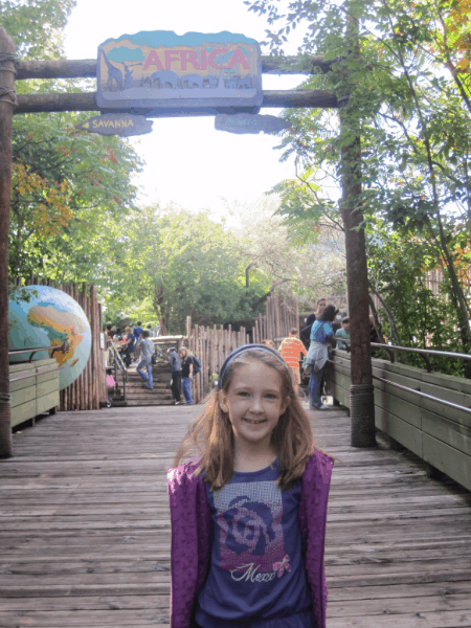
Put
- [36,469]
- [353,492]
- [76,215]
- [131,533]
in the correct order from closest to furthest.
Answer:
1. [131,533]
2. [353,492]
3. [36,469]
4. [76,215]

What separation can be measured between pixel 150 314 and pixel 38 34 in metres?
34.0

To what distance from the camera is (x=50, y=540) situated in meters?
4.00

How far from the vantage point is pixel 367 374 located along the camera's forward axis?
6664mm

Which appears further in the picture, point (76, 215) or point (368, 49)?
point (76, 215)

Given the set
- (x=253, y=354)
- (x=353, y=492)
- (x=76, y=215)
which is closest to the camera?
(x=253, y=354)

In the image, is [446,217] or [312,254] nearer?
[446,217]

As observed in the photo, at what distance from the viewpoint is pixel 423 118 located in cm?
495

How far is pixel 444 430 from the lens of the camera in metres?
4.64

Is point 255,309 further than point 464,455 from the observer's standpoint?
Yes

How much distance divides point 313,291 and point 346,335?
62.0 feet

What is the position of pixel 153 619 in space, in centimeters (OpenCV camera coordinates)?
(-43, 158, 293)

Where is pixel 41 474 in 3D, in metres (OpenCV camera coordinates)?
(-1.98, 1.64, 5.76)

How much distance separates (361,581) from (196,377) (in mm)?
13962

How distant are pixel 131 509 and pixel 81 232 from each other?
10065mm

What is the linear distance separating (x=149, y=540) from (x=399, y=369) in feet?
10.9

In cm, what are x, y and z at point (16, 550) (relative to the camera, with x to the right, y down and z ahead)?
(-149, 161, 384)

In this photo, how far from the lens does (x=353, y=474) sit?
5.49 meters

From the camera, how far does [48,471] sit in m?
5.88

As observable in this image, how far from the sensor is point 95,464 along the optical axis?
6.17 m

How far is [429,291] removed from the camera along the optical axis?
727 centimetres

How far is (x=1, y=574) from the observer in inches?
137

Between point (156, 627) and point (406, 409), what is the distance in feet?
11.8
